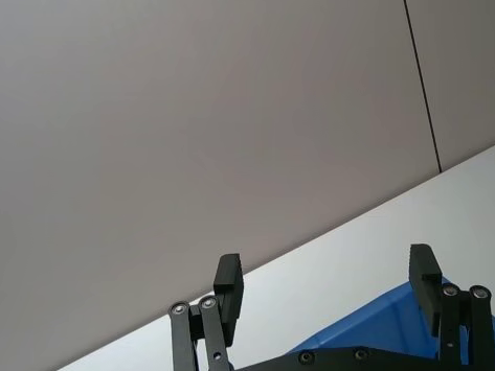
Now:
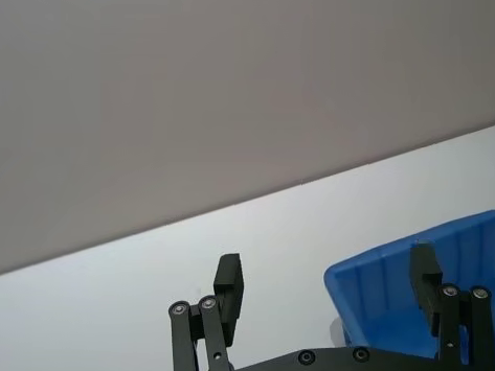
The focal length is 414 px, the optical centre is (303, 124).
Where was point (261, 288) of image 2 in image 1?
out of view
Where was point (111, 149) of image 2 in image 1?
[51, 271]
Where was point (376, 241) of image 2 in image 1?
[328, 321]
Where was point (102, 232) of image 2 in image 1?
[50, 361]
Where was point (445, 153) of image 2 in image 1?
[391, 212]
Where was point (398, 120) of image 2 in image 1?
[341, 188]
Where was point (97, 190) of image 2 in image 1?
[41, 317]
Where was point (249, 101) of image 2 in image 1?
[188, 198]
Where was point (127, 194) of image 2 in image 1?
[74, 315]
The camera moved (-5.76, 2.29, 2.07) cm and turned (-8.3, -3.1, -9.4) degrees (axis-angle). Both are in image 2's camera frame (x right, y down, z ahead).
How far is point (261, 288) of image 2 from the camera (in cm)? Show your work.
Match in image 1: out of view, so can't triangulate
Depth by eye ≈ 41.5 cm
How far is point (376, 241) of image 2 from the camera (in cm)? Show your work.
Match in image 1: (328, 321)
Lens distortion: small
Corrected for the turn = (328, 321) rotated by (8.3, 3.1, 9.4) degrees = (322, 255)
Disparity in x = 322 - 376 = -54 px
Pixels from centre = 322 - 303 = 19 px
Depth = (focal length · move right - pixels from centre · move ahead) / disparity = (414 · (-5.76) - 19 · 2.07) / (-54) = (-2384.64 - 39.33) / (-54) = -2423.97 / (-54) = 44.9 cm
